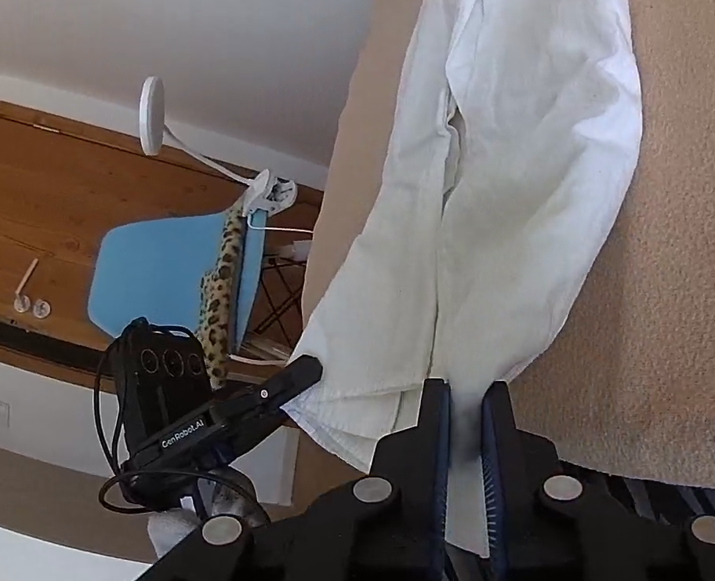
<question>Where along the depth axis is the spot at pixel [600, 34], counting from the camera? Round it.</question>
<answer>15 centimetres</answer>
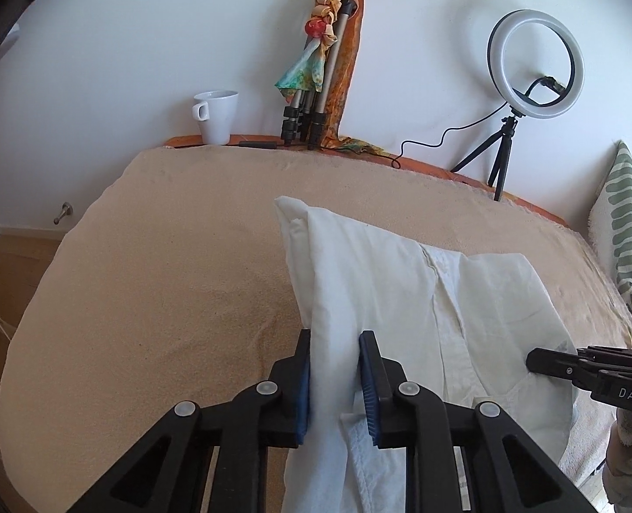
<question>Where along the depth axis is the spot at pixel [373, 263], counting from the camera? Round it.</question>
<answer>18 centimetres</answer>
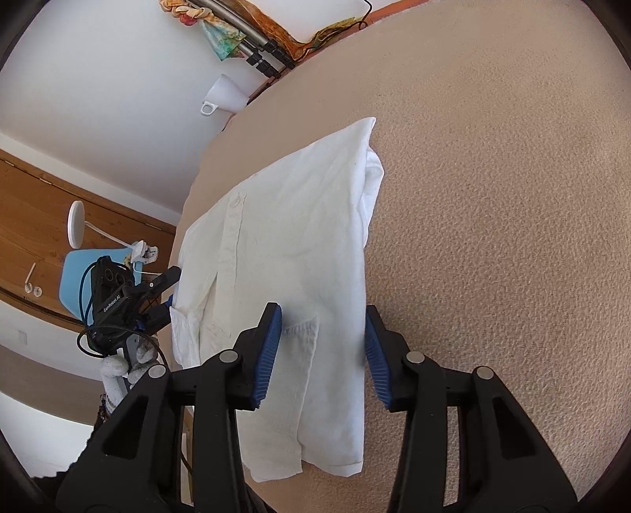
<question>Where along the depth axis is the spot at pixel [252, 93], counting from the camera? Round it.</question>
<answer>49 centimetres</answer>
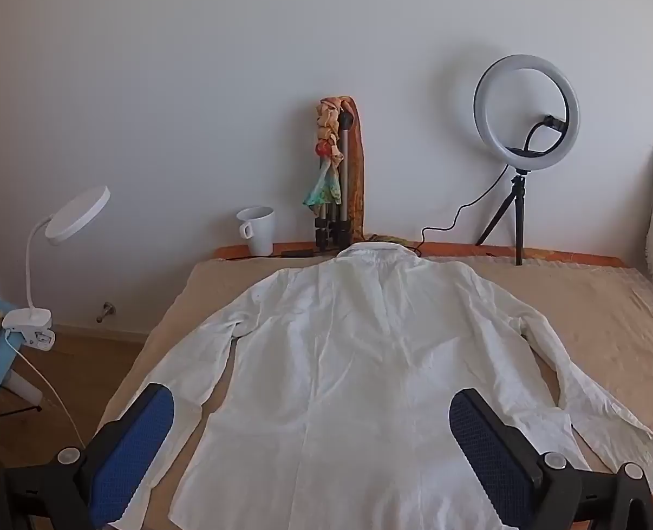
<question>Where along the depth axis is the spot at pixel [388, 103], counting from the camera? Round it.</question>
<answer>63 centimetres</answer>
